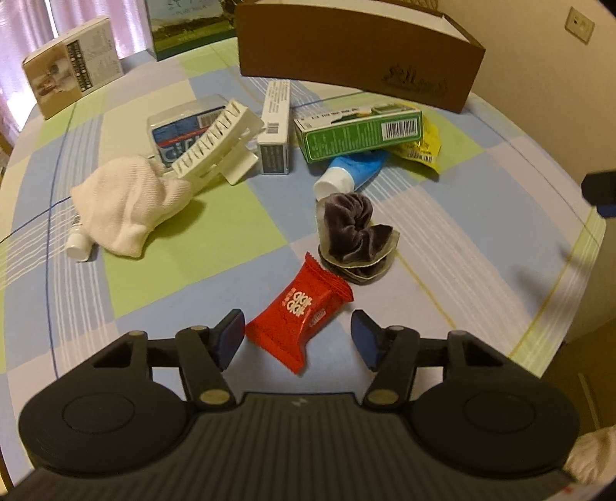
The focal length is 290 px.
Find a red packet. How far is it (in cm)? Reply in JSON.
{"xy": [308, 301], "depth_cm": 16.7}
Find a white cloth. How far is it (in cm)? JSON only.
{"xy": [125, 199], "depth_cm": 19.0}
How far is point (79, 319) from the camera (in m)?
0.176
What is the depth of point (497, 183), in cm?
27.6
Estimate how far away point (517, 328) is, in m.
0.183
